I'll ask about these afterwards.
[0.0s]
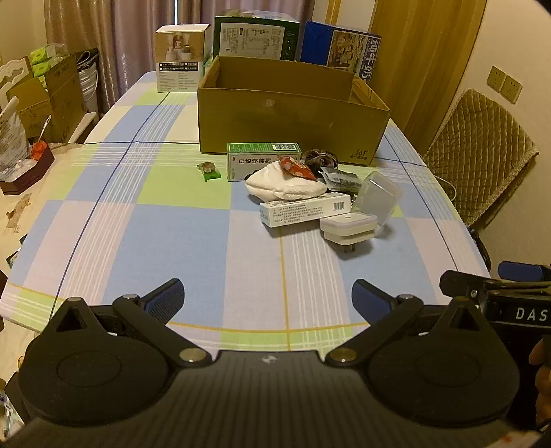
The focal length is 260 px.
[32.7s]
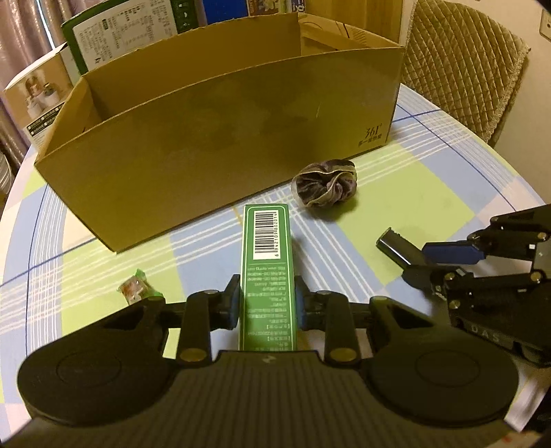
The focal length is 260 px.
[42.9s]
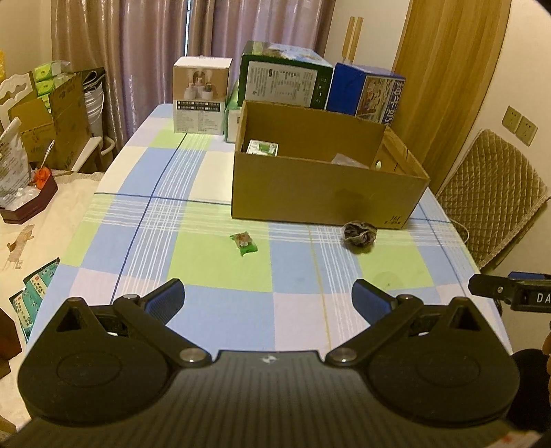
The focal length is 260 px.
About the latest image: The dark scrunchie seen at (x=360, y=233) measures 4 cm across.
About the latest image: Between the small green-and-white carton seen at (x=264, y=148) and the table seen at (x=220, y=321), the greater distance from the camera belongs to the small green-and-white carton.
